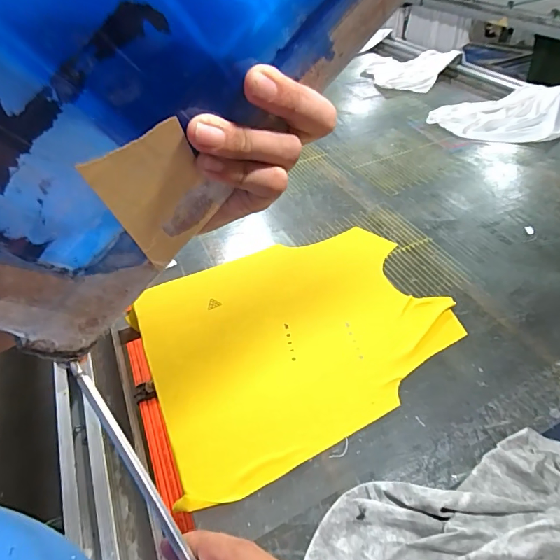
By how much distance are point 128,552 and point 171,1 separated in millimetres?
504

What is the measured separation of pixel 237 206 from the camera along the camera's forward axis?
234mm

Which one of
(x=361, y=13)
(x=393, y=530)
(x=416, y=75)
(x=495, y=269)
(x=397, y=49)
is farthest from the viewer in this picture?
(x=397, y=49)

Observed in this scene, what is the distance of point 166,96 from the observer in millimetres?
172

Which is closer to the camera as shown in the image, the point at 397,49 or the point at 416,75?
the point at 416,75

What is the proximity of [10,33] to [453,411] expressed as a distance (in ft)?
1.84

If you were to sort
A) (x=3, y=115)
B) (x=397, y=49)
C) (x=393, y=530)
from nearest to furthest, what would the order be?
(x=3, y=115)
(x=393, y=530)
(x=397, y=49)

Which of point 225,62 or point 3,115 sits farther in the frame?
point 225,62

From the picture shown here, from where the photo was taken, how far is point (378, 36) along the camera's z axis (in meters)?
1.68

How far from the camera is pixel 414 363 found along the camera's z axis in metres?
0.58

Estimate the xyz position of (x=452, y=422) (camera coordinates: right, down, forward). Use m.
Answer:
(0.216, 0.179, 0.517)

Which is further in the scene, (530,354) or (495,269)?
(495,269)

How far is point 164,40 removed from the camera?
156mm

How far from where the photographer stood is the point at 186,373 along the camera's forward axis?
0.60 m

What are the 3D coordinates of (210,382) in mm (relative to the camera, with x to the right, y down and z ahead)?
(-100, 147, 590)

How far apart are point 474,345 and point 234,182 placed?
0.52 meters

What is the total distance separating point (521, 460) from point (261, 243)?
536mm

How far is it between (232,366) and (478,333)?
1.206ft

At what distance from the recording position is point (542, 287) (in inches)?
26.40

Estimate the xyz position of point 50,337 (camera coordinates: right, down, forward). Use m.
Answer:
(-0.122, 0.031, 0.218)

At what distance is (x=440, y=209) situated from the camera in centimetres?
84.3

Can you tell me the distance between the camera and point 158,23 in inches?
5.93

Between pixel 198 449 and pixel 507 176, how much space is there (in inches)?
33.38
